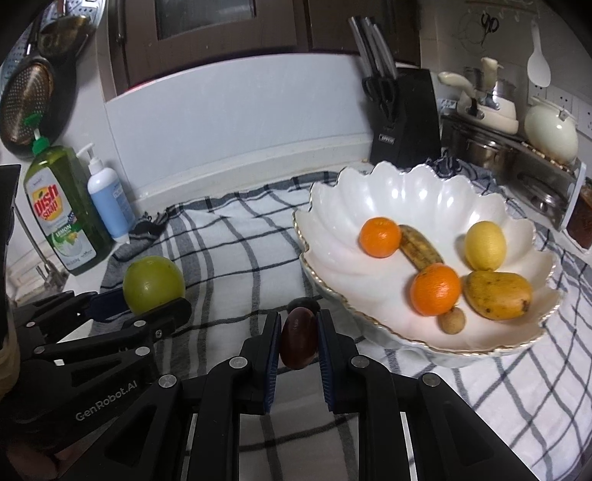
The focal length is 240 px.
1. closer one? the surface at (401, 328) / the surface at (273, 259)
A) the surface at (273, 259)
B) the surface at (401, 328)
B
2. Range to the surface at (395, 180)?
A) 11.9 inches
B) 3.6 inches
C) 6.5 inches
A
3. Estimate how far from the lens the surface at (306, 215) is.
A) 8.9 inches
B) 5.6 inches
A
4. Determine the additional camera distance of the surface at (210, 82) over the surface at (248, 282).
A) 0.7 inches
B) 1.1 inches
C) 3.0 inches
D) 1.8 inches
C
